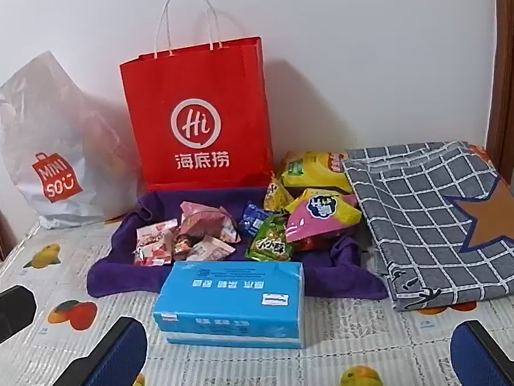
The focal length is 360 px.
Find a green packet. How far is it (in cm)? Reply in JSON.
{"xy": [272, 244], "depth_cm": 47.5}
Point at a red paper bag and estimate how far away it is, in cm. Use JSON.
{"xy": [196, 119], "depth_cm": 53.8}
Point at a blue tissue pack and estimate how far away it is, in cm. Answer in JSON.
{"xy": [234, 308], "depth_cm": 34.5}
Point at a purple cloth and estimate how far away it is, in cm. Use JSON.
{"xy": [118, 273], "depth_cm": 43.6}
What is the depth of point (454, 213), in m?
0.519
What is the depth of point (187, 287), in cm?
36.9
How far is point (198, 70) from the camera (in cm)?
49.4
